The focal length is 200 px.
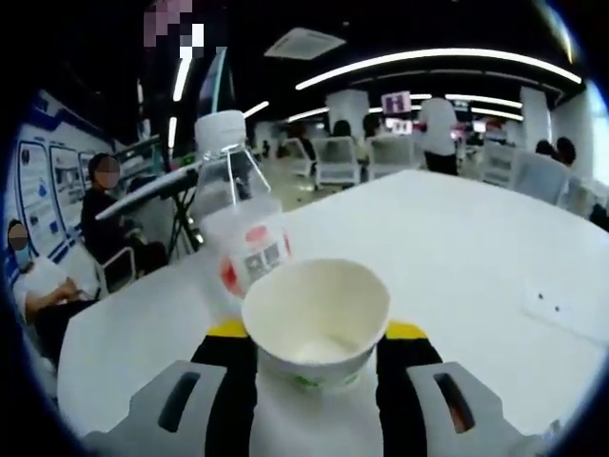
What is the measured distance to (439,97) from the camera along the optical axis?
1601 mm

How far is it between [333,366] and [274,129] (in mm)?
5432

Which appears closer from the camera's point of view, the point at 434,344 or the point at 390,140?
the point at 434,344

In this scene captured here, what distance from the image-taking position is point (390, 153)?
5.699ft

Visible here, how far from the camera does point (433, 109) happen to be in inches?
67.12

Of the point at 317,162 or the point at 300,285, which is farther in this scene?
the point at 317,162

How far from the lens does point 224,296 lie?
21.6 centimetres

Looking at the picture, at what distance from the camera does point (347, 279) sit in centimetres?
11.6

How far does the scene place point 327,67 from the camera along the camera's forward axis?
131.92 inches

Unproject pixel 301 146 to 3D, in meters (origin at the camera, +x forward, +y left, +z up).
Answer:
(2.335, 0.159, 1.060)

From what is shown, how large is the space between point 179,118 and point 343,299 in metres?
4.973

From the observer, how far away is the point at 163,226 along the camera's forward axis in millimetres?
1191

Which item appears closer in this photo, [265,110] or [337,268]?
[337,268]

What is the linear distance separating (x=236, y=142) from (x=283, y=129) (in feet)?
17.505

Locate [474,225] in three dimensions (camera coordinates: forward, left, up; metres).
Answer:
(0.285, -0.295, 0.012)

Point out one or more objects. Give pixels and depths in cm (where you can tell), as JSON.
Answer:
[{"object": "matt paper cup", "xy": [315, 323], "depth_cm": 12.3}, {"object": "water bottle", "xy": [235, 237]}]

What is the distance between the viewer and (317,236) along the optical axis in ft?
1.068

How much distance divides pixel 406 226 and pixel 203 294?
0.327 meters
